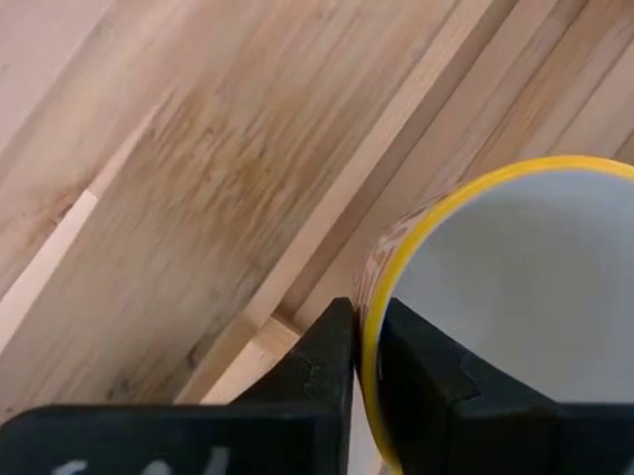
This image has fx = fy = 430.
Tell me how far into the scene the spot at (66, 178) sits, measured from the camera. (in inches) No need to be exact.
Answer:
Approximately 9in.
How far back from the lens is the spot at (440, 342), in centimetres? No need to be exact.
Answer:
8cm or so.
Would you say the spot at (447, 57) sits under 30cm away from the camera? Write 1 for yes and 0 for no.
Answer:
1
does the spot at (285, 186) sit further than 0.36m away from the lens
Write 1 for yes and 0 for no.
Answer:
0
